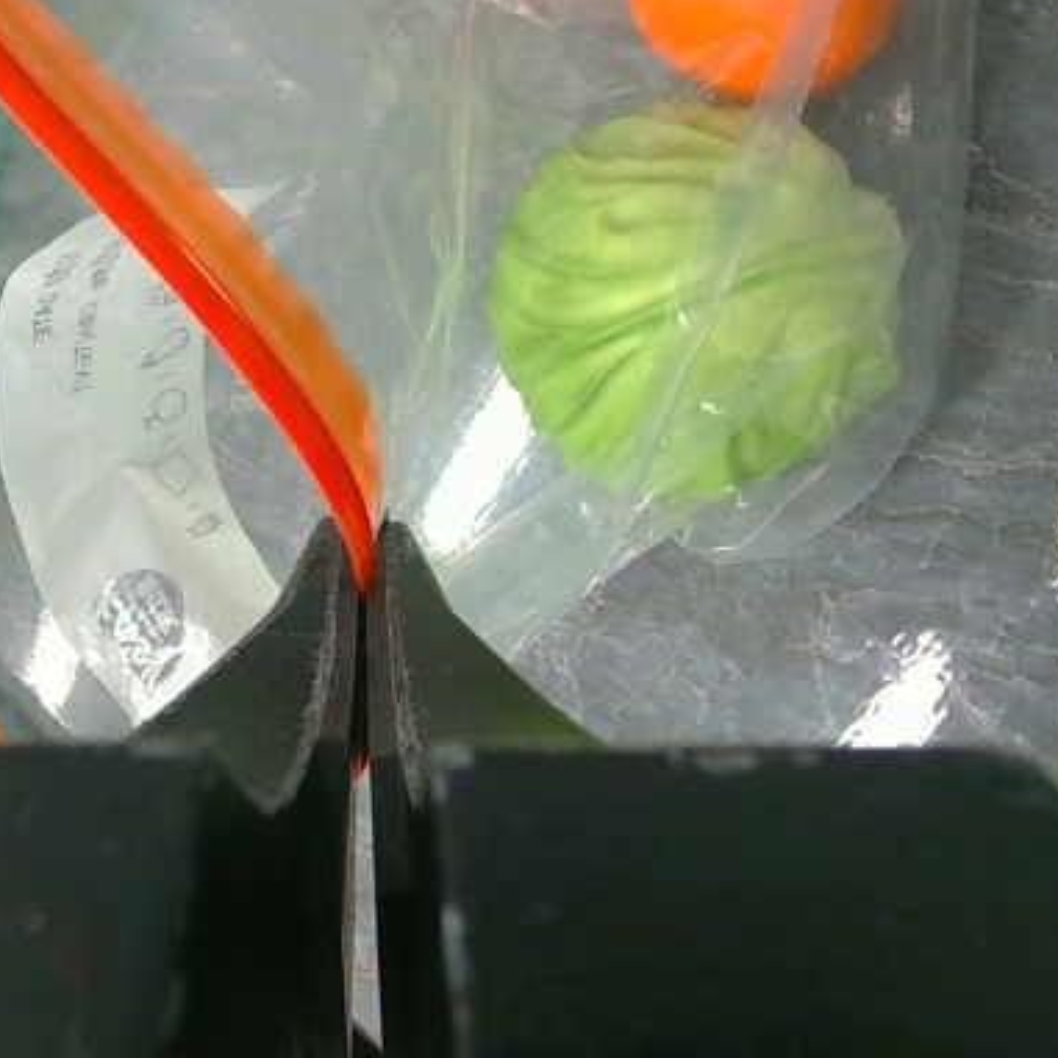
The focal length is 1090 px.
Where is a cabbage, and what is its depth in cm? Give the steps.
Pixel: (692, 292)
Endpoints: (501, 362), (899, 230)
Size in the image = sqrt((899 - 501)**2 + (362 - 230)**2) = 419 px
Real size ~ 9.4 cm
Depth = focal length * real size / size in the image = 1090 * 9.4 / 419 = 24.5 cm
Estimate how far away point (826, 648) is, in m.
0.316
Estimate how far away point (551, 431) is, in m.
0.266
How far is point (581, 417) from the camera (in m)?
0.255
